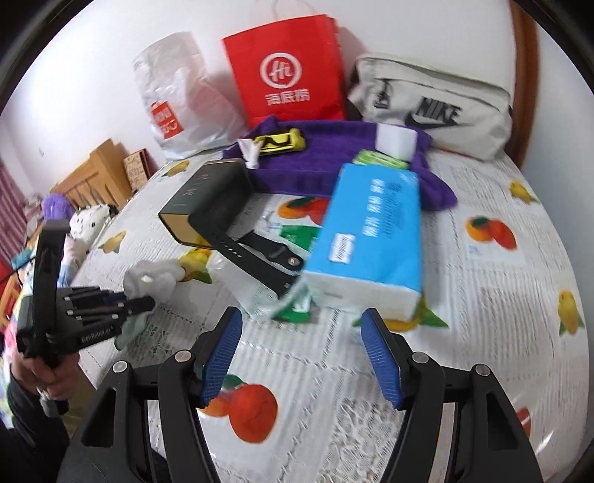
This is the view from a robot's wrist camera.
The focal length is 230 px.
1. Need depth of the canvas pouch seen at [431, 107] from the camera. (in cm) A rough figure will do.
31 cm
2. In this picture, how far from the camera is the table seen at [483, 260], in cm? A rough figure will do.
20 cm
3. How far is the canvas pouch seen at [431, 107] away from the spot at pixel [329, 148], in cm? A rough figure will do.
22 cm
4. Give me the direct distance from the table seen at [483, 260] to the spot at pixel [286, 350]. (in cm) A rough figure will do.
23 cm
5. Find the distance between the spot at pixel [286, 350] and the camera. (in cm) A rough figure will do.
18 cm
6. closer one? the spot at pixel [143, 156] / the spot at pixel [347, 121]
The spot at pixel [347, 121]
